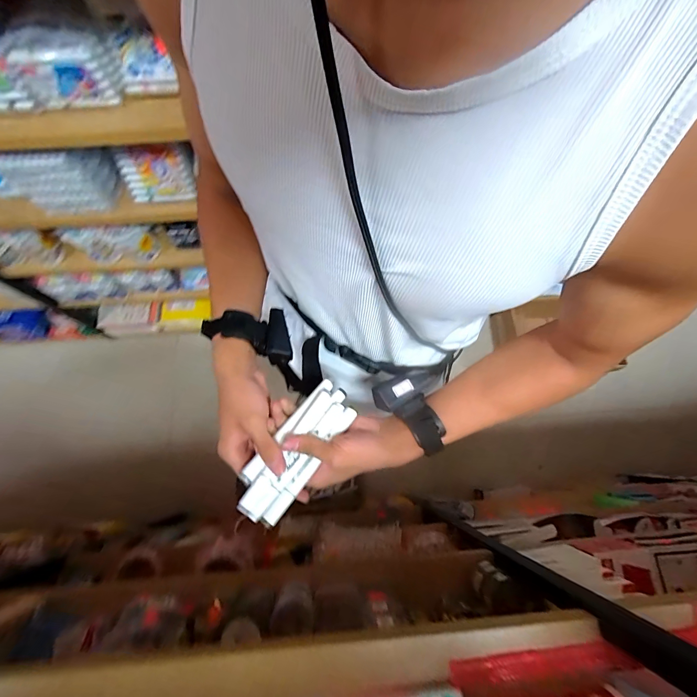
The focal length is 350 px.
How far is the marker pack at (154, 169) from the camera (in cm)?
81.4
